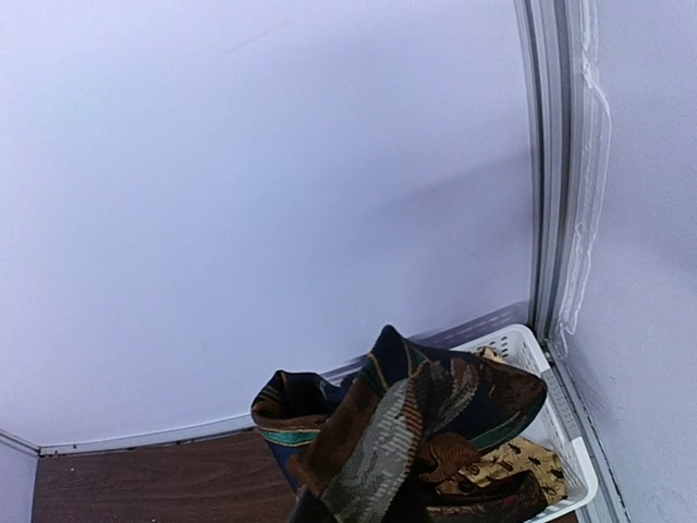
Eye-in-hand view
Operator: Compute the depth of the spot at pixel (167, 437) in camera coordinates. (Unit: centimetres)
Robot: Around 54.1 cm.
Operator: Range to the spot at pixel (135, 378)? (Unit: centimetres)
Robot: Depth: 41.6 cm.
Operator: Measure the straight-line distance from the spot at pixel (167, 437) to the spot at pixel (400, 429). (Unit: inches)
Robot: It comes to 25.0 in.
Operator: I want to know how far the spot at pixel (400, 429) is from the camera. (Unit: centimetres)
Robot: Roughly 7.9 cm from the viewpoint.
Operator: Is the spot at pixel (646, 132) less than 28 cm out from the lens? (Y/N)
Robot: Y
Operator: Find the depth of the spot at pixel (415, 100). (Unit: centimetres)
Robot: Roughly 22.7 cm from the viewpoint.
